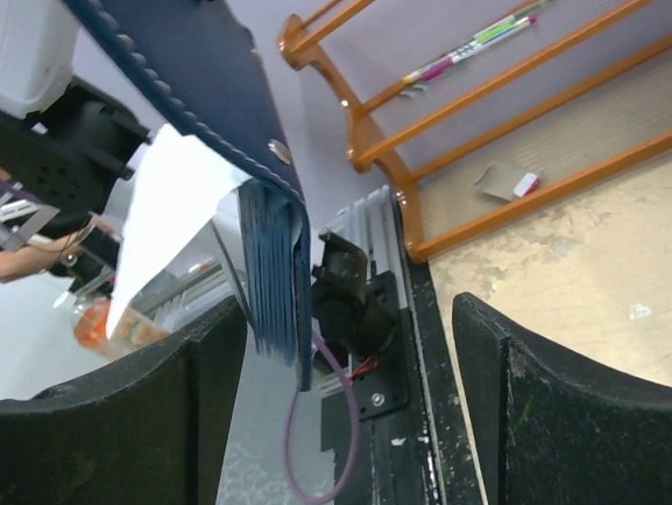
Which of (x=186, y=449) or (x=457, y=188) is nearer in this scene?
(x=186, y=449)

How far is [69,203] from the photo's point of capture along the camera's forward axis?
0.380 m

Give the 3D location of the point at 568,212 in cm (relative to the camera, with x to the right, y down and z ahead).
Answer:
(26.1, -4.4, 50.2)

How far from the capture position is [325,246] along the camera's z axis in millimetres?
483

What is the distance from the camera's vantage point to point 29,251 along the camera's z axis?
1178 millimetres

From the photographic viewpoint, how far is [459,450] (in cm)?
41.4

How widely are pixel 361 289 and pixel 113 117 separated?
0.915ft

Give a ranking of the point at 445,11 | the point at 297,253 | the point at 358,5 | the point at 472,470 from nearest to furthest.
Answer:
the point at 297,253, the point at 472,470, the point at 358,5, the point at 445,11

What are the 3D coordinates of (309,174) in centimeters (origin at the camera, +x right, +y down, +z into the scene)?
(-4.3, -12.7, 74.6)

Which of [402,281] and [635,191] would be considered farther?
[402,281]

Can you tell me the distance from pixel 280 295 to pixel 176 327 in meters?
0.867

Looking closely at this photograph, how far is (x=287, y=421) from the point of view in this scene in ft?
1.831

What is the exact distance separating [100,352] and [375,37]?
0.653 m

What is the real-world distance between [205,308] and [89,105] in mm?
567

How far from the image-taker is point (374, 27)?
1.896 ft

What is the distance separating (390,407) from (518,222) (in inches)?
10.35

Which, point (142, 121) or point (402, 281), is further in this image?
point (142, 121)

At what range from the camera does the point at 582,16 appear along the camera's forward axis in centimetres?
50.8

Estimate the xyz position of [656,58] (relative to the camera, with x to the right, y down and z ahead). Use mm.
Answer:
(406, -245, 559)

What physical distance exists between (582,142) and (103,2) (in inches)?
23.46

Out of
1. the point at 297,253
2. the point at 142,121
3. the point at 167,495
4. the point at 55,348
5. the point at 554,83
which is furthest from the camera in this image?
the point at 55,348

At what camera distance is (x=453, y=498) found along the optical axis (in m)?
0.391

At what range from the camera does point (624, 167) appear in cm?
48.0
